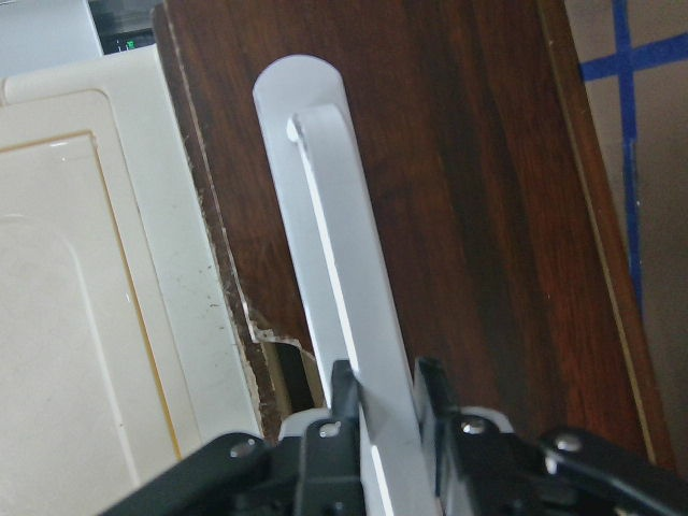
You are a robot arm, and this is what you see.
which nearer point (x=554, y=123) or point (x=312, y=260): point (x=312, y=260)
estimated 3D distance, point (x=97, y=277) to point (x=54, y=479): 9.7 centimeters
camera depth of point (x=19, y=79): 23.5 centimeters
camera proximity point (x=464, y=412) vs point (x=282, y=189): point (x=464, y=412)
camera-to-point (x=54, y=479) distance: 23.5 centimeters
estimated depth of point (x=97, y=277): 23.7 centimeters
